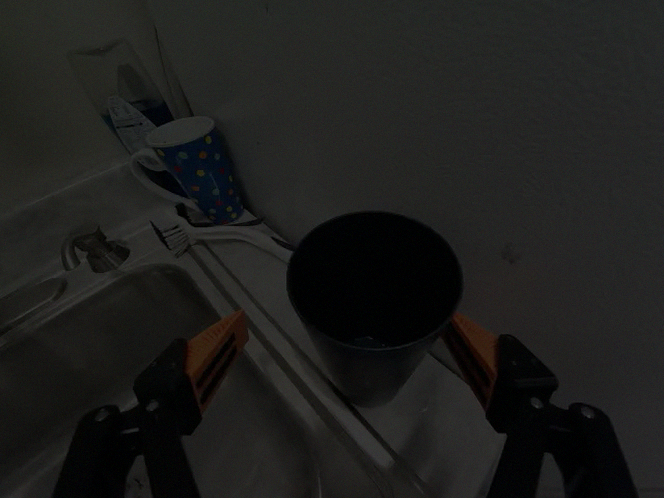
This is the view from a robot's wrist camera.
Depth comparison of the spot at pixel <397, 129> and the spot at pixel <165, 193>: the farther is the spot at pixel <165, 193>.
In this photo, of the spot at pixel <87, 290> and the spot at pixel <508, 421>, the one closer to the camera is the spot at pixel <508, 421>.
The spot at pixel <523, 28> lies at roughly 83 mm from the camera.
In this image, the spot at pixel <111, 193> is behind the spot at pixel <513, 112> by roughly 305 mm.
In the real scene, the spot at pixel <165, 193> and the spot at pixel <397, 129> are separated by 392 mm, point to point.
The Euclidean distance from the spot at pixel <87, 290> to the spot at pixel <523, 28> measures 518 mm.
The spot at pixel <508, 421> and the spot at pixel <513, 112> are 132 mm apart.
